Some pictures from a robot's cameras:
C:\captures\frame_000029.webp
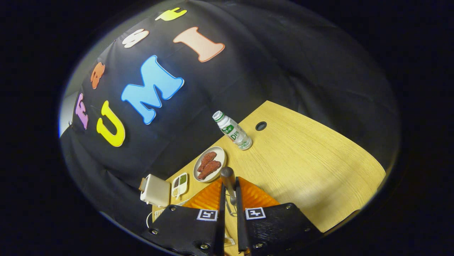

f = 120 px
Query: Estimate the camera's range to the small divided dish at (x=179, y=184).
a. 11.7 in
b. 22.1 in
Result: b
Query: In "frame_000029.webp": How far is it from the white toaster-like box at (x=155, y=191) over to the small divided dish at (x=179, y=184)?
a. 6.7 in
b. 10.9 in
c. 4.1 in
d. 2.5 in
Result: a
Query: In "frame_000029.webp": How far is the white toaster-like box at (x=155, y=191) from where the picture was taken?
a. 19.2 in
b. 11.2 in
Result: a
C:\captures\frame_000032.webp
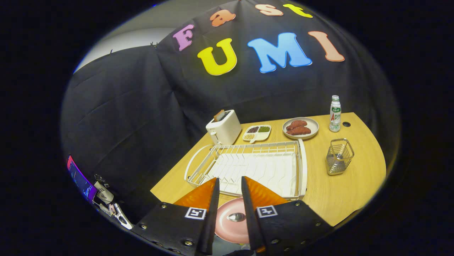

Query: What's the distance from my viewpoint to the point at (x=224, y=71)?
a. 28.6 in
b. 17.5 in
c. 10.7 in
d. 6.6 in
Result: a
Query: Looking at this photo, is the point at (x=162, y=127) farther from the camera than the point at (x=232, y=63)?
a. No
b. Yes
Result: b
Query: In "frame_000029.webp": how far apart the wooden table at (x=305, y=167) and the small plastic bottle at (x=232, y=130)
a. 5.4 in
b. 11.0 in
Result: b
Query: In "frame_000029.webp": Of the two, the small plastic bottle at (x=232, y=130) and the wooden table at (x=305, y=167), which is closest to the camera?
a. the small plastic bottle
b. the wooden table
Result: b
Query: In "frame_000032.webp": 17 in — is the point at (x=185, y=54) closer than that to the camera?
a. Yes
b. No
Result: b
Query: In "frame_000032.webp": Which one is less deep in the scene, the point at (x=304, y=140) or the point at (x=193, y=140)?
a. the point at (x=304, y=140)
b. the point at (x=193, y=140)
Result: a
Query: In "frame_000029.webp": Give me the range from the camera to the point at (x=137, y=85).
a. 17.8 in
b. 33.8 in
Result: a
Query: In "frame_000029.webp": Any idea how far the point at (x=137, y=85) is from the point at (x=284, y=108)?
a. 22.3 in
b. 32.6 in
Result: b
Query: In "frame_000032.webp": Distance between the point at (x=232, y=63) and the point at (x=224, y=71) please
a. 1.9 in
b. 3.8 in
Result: b
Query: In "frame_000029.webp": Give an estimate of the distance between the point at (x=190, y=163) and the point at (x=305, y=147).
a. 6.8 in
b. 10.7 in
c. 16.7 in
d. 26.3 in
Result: d
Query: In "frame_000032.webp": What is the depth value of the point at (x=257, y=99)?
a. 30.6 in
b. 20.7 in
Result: a
